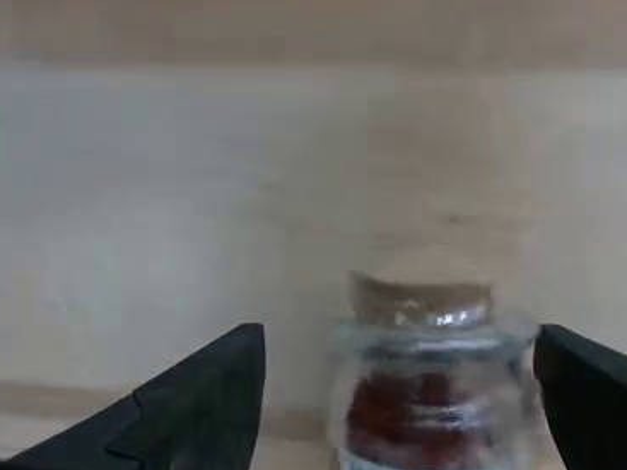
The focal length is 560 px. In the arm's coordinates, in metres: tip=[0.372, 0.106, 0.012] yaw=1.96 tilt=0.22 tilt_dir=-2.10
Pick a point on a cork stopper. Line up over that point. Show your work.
Cork stopper: at (429, 293)
Where the gripper would land: (406, 330)
Gap right in the image ≈ 0.005 m
Gap up in the image ≈ 0.007 m
Image right, in the arm's axes = (cos(yaw), sin(yaw)) = (cos(1.96), sin(1.96)) = (-0.379, 0.925)
Image up, in the arm's axes = (-sin(yaw), cos(yaw)) = (-0.925, -0.379)
Move = gap right × image right + gap up × image up = 0.005 × (-0.379, 0.925) + 0.007 × (-0.925, -0.379) = (-0.008, 0.002) m
New position = tip + move = (0.372, 0.106) + (-0.008, 0.002) = (0.364, 0.108) m
Distance to move = √((-0.008)² + 0.002²) = 0.008 m
Lined up before the move (within 0.02 m)? 0.008 < 0.02, so yes
